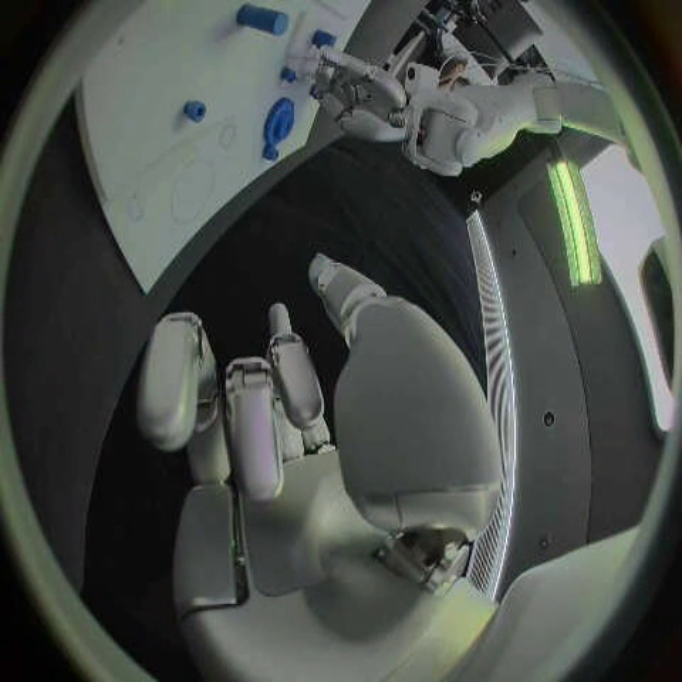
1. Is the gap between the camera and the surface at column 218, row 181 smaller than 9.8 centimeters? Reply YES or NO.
NO
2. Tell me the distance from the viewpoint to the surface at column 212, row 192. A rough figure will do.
18 centimeters
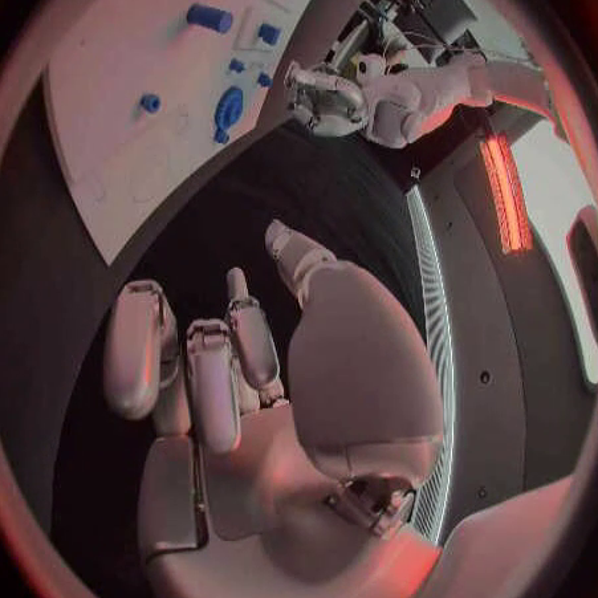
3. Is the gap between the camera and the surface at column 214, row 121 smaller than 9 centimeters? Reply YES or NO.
NO
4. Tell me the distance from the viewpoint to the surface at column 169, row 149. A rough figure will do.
15 centimeters
